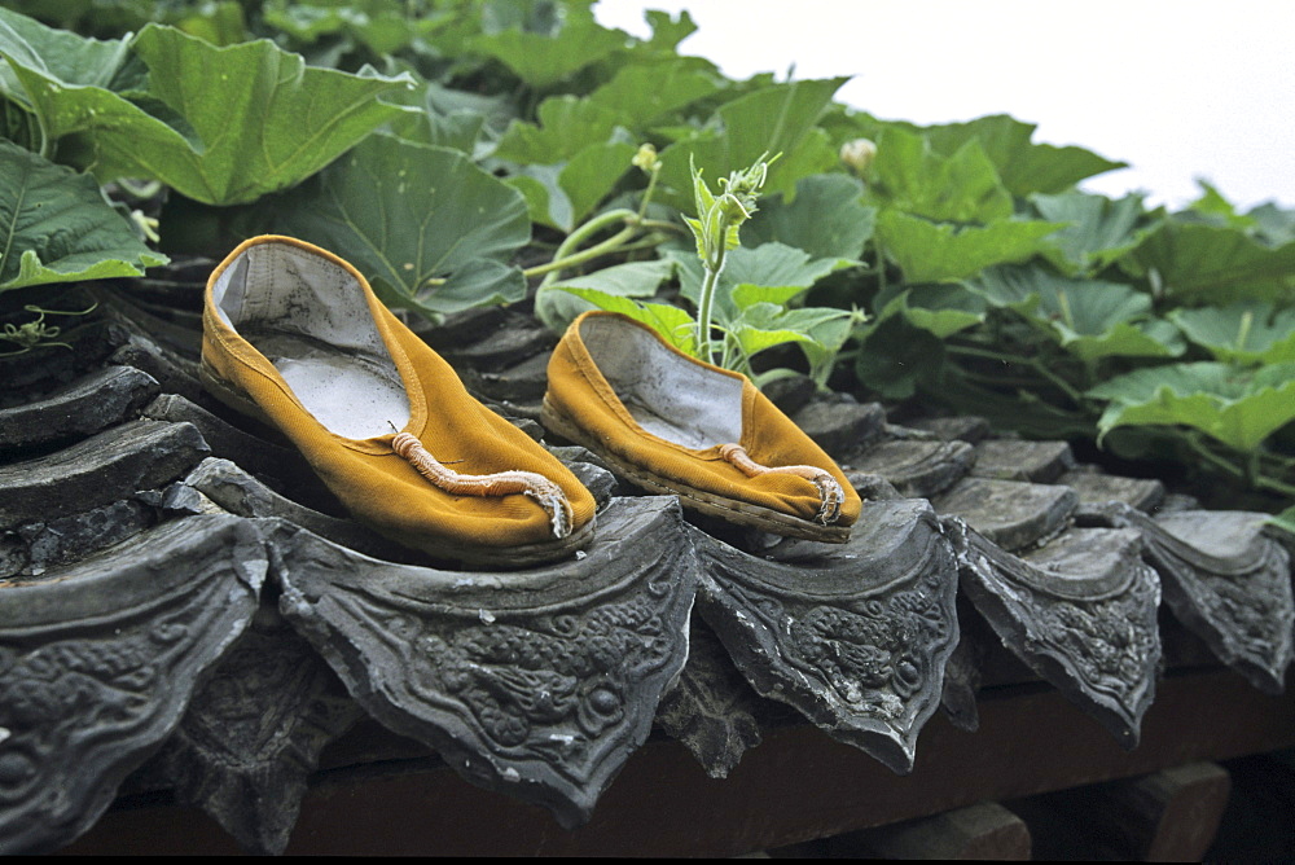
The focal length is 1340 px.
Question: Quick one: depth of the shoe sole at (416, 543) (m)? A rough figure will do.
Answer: 0.63 metres.

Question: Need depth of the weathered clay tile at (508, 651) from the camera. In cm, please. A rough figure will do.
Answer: 59 centimetres.

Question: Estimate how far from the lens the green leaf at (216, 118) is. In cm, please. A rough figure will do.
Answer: 86 centimetres.

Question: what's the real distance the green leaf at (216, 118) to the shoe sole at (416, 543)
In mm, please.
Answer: 376 millimetres.

